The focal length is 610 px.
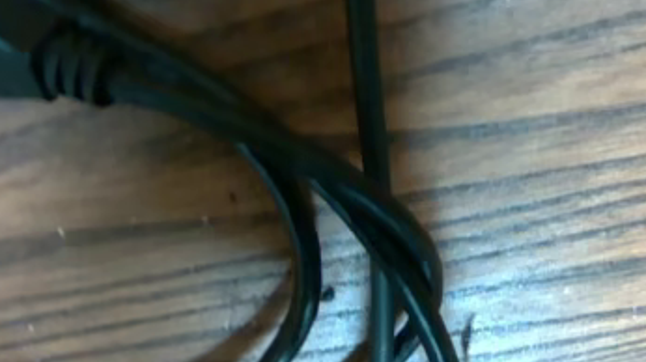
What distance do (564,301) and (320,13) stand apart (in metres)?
0.070

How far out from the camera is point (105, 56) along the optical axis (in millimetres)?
92

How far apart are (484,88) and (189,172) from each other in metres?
0.051

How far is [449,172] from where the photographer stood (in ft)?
0.340

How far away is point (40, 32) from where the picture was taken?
0.296 feet

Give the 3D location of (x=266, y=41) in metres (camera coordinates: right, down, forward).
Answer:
(-0.008, -0.022, 0.098)

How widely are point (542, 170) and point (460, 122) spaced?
0.018 meters

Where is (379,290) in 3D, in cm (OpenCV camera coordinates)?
(1.0, 2.0, 10.8)

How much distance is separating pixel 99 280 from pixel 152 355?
0.018m

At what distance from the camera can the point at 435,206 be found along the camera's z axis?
106 millimetres

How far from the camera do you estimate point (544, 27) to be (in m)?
0.095

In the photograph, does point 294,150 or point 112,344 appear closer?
point 294,150

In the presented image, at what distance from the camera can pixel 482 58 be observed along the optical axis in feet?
0.318

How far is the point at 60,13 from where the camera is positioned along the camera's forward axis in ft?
0.305

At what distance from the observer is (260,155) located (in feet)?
0.327

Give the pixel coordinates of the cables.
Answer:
[419, 338]
